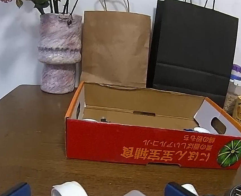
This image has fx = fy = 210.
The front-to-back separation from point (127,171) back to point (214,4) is 34 centimeters.
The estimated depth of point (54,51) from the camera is 56 centimeters.
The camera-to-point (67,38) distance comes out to 56 centimeters.
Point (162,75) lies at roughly 61 centimeters from the camera.
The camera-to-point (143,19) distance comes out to 61 centimeters.
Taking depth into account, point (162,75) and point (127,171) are 37 centimeters apart.
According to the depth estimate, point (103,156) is 32 centimeters from the camera.
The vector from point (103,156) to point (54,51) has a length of 36 centimeters.
